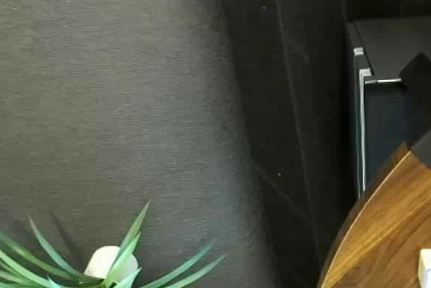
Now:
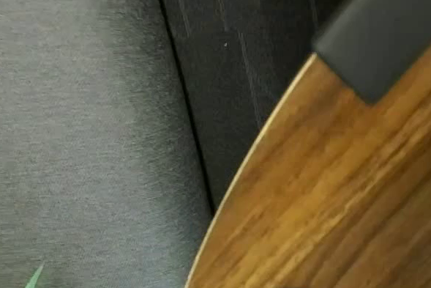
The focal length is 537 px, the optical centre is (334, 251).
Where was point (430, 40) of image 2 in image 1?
out of view
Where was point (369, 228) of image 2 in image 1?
[424, 216]
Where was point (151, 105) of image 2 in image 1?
[219, 74]
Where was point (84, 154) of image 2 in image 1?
[169, 113]
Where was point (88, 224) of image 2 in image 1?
[170, 167]
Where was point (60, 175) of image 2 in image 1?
[150, 129]
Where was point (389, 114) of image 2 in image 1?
out of view
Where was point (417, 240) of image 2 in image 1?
out of view
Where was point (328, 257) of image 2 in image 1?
[406, 227]
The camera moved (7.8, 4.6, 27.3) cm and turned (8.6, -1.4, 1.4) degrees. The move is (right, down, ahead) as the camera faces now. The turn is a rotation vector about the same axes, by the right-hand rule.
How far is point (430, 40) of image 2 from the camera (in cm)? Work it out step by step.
Match in image 1: out of view, so can't triangulate
Depth ≈ 17.1 cm
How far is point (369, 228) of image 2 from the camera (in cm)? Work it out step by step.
Match in image 1: (424, 216)
Lens distortion: small
Without the rotation = (424, 216) rotated by (-8.6, 1.4, -1.4) degrees = (438, 294)
Shift in x = 438 − 369 = 69 px
Pixels from centre = 438 − 334 = 104 px
Depth = (focal length × move right − pixels from centre × move ahead) / shift = (537 × 7.8 − 104 × 27.3) / 69 = (4188.6 − 2839.2) / 69 = 1349.4 / 69 = 19.6 cm
